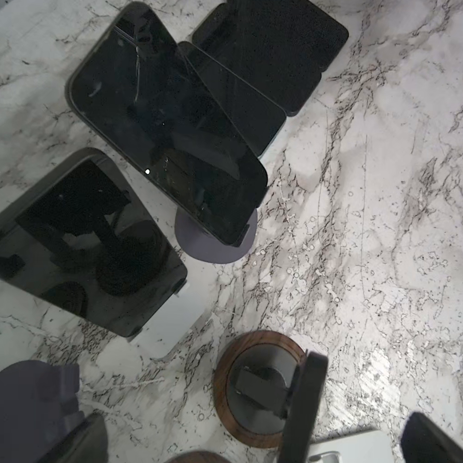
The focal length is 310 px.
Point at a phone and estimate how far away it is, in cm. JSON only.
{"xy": [137, 91], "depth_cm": 17.7}
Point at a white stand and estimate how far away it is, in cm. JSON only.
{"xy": [355, 460], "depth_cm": 27.4}
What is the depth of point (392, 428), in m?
0.293
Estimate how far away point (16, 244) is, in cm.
13.7
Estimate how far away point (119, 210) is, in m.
0.172
